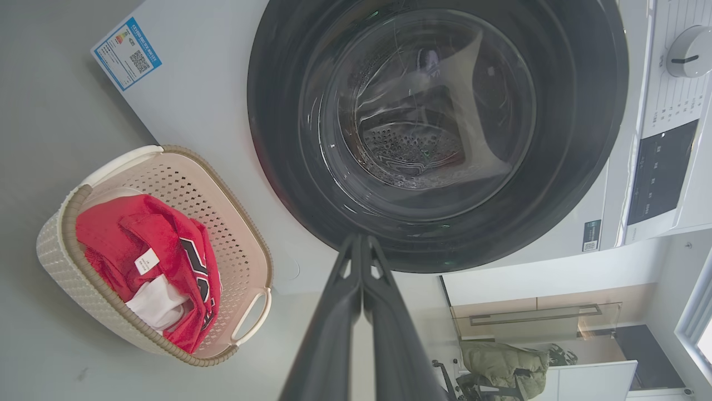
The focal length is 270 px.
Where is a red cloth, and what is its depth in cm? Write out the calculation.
Location: (129, 224)
Edge pixels: (97, 205), (217, 310)
Apparent size = √((217 - 97)² + (310 - 205)²) = 159 px
True size ≈ 20.0 cm
Distance = focal length × true size / apparent size = 270 × 20.0 / 159 = 34.0 cm
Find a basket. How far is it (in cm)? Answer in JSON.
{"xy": [167, 173], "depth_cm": 39.7}
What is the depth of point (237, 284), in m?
0.446
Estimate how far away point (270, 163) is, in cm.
38.8
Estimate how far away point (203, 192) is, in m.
0.425
